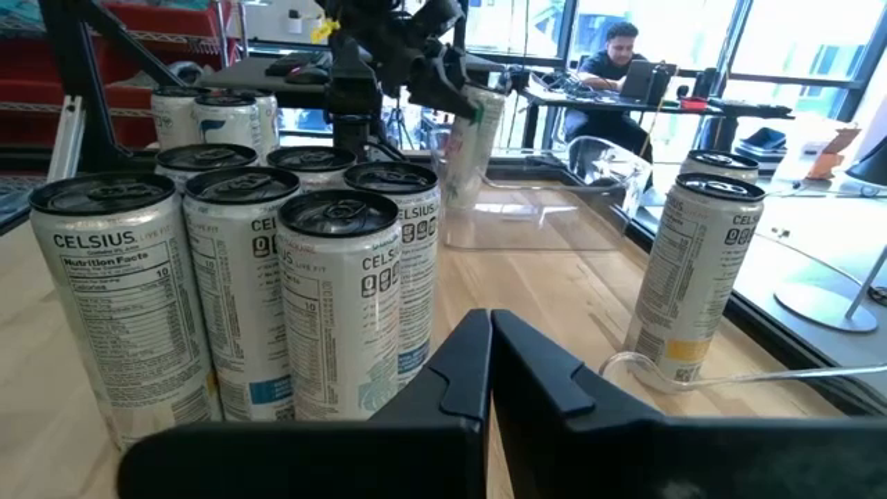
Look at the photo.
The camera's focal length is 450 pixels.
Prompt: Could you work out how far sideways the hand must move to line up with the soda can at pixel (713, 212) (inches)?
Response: 5.9 inches to the right

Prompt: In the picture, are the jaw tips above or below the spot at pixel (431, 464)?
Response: above

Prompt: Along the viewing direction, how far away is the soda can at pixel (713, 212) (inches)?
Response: 10.9 inches

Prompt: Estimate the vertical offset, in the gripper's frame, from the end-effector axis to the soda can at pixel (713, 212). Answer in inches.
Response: 0.8 inches down

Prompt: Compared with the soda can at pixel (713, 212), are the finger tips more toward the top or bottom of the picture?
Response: bottom

